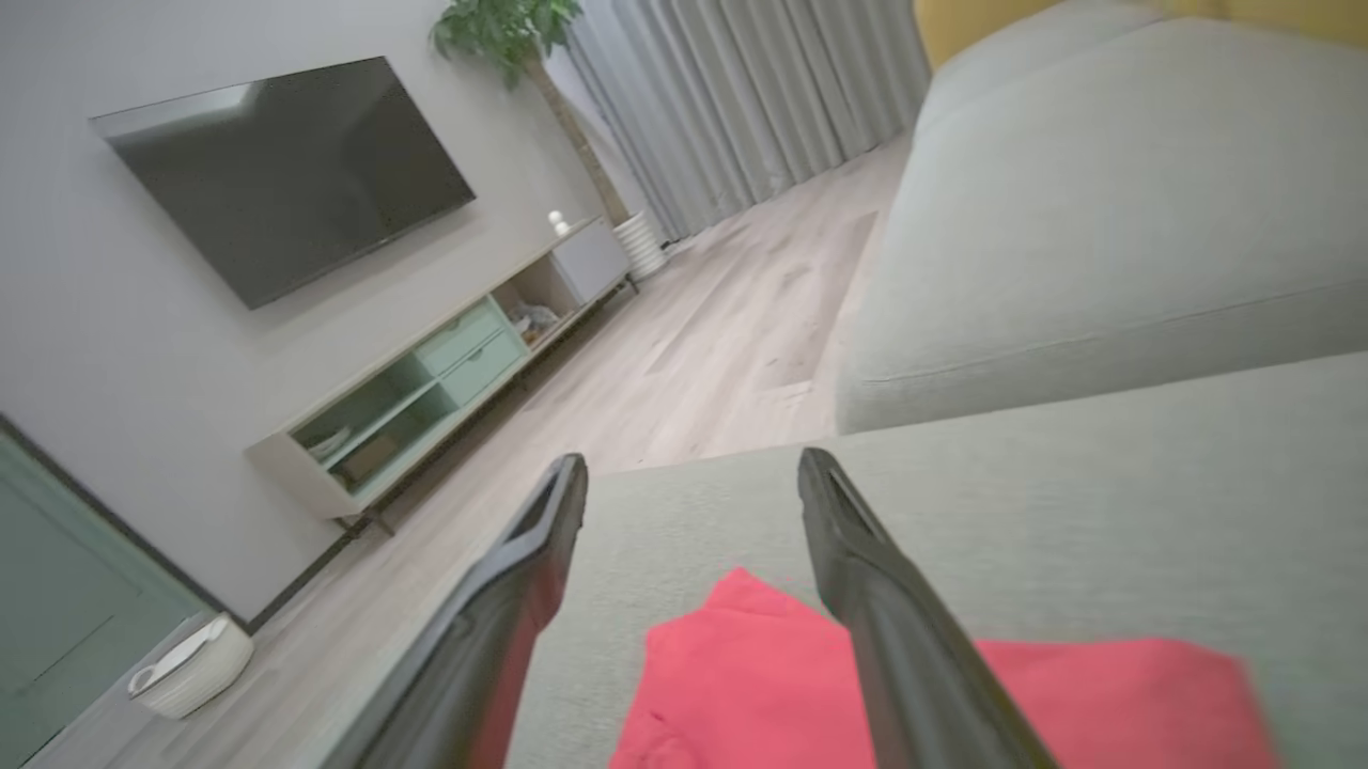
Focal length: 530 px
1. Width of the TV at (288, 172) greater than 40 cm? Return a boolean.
True
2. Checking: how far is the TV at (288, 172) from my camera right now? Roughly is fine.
Roughly 193 cm
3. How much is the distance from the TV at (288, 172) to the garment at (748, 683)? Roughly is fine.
Roughly 253 cm
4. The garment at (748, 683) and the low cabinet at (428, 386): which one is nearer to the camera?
The garment
